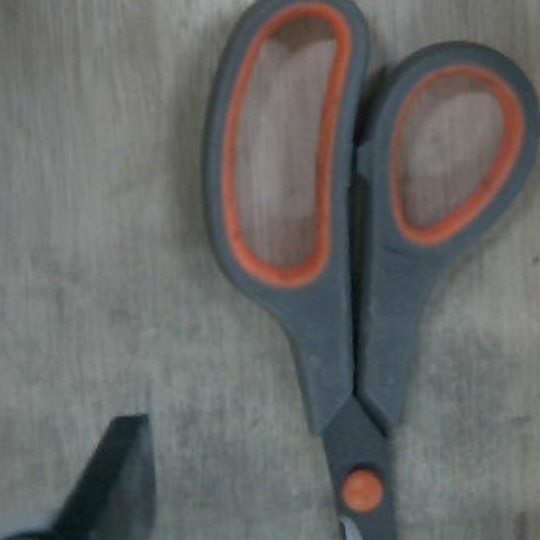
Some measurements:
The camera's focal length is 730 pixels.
Question: How far does the TCP still need to travel forward to reach the level of the handle at <306, 295>? (Unit: millimetres)
Answer: Roughly 8 mm.

Question: If you want to line up with the handle at <306, 295>, is it a left or a right move?
Answer: Left.

